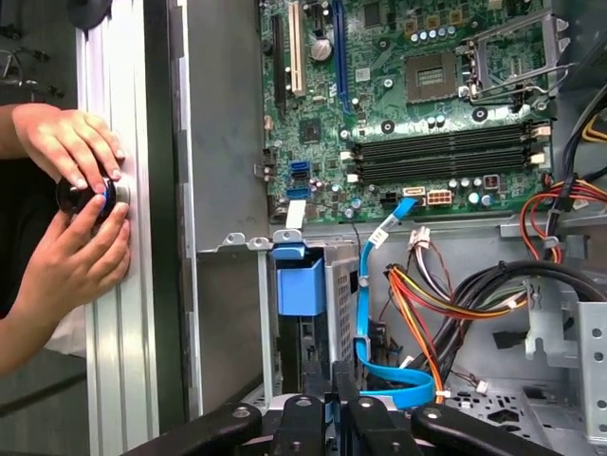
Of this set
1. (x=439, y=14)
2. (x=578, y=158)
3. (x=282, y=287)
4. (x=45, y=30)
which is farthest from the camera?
(x=45, y=30)

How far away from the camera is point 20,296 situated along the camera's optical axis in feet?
1.452

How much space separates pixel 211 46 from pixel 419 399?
0.287m

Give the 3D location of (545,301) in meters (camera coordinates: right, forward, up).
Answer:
(0.166, 0.255, -0.047)

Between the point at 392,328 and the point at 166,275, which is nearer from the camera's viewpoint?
the point at 166,275

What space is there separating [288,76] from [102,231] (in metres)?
0.270

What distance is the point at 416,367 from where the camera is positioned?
0.269 meters

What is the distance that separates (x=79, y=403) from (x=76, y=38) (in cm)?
150.7

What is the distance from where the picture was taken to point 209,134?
289 mm

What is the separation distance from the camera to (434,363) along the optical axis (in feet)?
0.859

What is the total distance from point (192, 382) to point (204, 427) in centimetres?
13.8

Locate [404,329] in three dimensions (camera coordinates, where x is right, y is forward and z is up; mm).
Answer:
(92, 341, -88)

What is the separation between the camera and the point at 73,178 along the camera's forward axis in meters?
0.411

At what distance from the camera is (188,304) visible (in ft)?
0.740

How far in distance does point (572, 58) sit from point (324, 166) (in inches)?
7.98

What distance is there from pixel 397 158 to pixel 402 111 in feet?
0.139

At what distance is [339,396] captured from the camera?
125mm

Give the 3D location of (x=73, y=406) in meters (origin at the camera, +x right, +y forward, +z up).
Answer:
(-0.934, 1.505, -0.703)

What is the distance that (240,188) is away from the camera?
33.1 cm

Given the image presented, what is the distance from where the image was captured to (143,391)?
445 mm

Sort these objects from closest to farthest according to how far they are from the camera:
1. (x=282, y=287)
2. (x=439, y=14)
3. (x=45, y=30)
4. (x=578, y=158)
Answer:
(x=282, y=287), (x=578, y=158), (x=439, y=14), (x=45, y=30)

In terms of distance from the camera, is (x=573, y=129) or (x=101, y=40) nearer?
(x=573, y=129)
